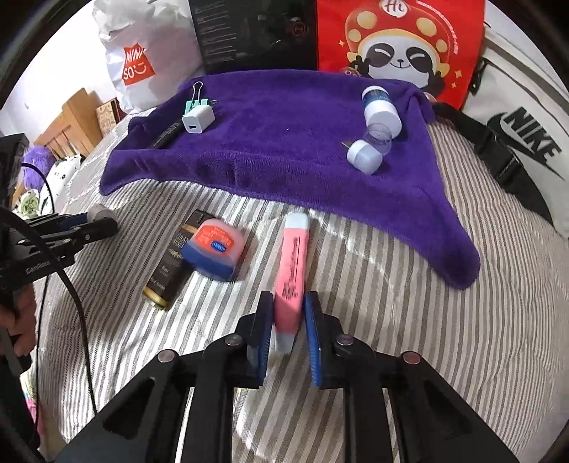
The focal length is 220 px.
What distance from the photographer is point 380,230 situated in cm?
14.5

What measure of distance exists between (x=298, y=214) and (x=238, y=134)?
13.0 cm

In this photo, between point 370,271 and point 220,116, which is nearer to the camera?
point 370,271

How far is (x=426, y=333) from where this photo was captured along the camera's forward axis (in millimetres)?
108

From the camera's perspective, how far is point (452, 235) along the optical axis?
10.9 cm

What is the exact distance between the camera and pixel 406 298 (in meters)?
0.121

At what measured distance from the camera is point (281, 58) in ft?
0.839

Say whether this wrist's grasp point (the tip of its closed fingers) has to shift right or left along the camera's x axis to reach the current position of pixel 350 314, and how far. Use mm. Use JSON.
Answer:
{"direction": "right", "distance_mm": 35}

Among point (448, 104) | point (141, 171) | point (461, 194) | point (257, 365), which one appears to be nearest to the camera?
point (257, 365)

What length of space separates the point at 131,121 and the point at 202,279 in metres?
0.245

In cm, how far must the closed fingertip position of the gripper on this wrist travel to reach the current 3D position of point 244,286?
3.1

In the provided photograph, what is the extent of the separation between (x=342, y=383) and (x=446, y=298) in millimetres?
103

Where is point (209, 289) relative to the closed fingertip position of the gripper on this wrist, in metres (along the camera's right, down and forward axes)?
(-0.053, -0.006, 0.006)

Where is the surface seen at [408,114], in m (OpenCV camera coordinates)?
(0.132, -0.141, 0.187)

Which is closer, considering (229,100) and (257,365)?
(257,365)

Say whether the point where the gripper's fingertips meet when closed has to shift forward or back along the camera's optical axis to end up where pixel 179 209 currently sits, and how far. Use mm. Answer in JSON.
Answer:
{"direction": "forward", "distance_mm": 43}

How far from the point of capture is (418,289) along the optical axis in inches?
4.83

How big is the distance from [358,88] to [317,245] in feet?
0.740

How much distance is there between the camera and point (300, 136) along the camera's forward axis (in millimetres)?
198

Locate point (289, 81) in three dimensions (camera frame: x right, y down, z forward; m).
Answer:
(0.000, -0.223, 0.244)

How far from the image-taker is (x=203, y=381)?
54mm

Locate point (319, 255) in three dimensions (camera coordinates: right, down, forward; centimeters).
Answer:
(2.0, 0.9, 14.1)

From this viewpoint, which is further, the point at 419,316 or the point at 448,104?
the point at 448,104

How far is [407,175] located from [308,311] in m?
0.143

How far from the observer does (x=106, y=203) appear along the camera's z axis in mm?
192

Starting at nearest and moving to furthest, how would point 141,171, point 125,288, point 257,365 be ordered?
point 257,365
point 125,288
point 141,171

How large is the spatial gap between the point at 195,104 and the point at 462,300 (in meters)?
0.363
